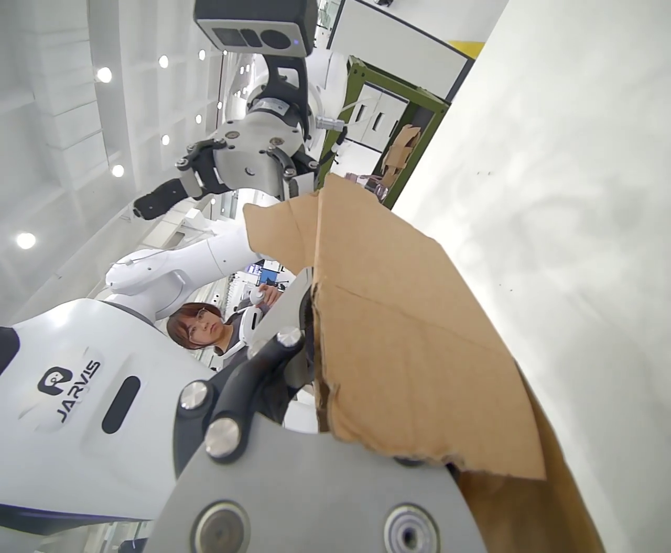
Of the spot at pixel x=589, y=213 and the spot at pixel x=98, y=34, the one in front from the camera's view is the spot at pixel x=589, y=213.
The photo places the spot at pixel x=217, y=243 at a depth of 52.9 cm.
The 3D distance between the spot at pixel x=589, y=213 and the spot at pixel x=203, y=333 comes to 112.1 cm.
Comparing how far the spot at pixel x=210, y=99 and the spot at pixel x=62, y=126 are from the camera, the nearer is the spot at pixel x=62, y=126.
